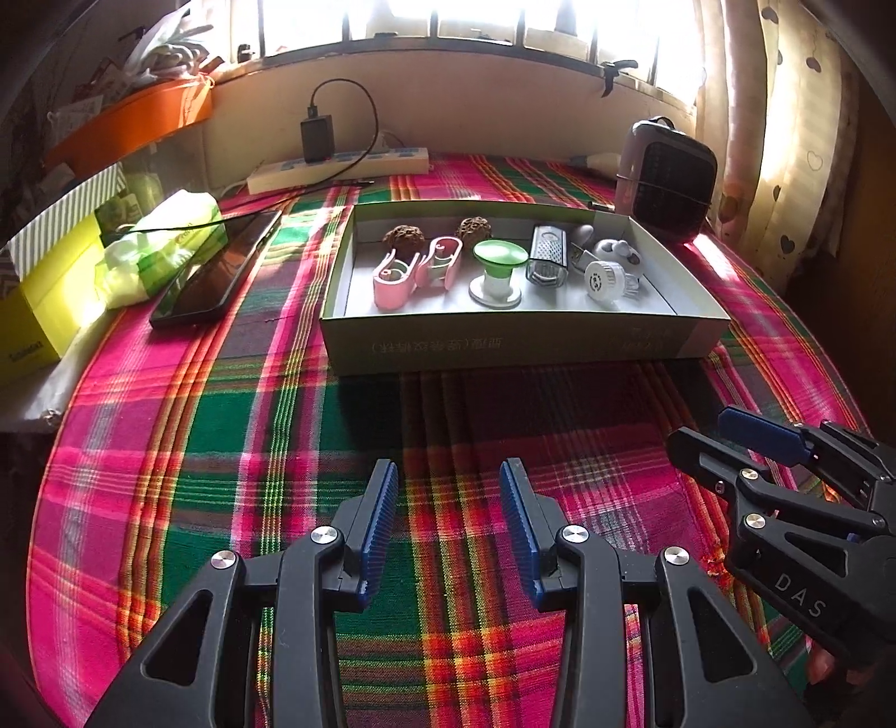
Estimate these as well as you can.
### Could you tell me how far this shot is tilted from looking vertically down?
43°

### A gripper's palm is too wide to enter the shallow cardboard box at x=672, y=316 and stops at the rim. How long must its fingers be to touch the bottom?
3.6 centimetres

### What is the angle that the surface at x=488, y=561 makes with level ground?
0°

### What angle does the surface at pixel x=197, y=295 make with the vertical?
88°

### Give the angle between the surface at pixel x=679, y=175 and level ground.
85°

